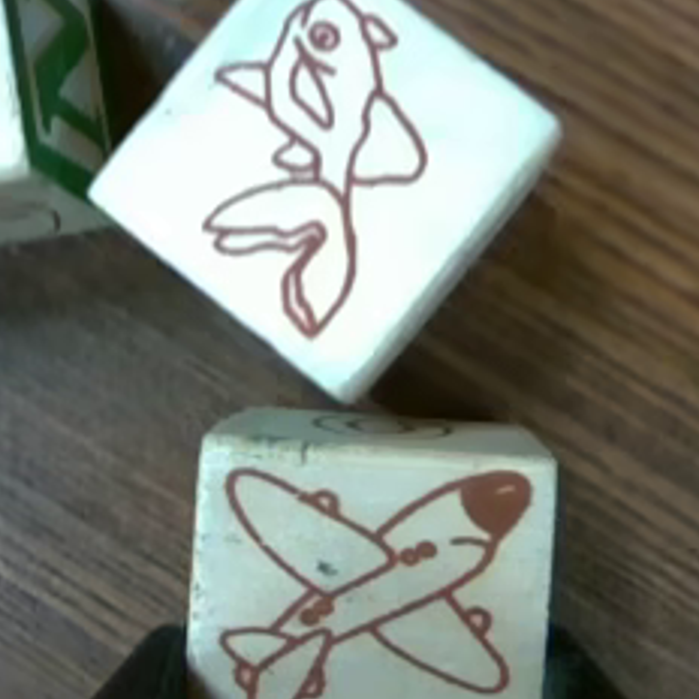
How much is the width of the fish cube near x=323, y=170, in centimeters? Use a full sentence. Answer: To fit around the fish cube near x=323, y=170, the fingers should spread 3.0 cm.
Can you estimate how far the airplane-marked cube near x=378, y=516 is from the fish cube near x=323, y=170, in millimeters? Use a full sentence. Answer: The airplane-marked cube near x=378, y=516 lies at a distance from the fish cube near x=323, y=170 of about 30 mm.
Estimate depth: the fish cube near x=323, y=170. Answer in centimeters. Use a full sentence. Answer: From where the picture was taken, the fish cube near x=323, y=170 is about 8.4 cm away.
